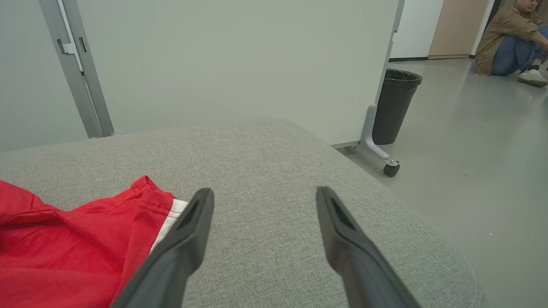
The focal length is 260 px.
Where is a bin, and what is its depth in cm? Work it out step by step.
Pixel: (401, 81)
Edges: (385, 143), (405, 71)
Size in pixels = sqrt((405 - 385)^2 + (143 - 71)^2) = 75 px
Physical size ≈ 33.6 cm
Depth = focal length * physical size / size in pixels = 260 * 33.6 / 75 = 116.5 cm
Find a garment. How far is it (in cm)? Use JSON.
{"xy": [31, 242], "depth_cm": 22.2}
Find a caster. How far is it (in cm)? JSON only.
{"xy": [390, 170], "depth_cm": 103.4}
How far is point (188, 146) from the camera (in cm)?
40.3
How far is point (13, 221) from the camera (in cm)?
22.1
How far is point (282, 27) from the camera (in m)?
0.756
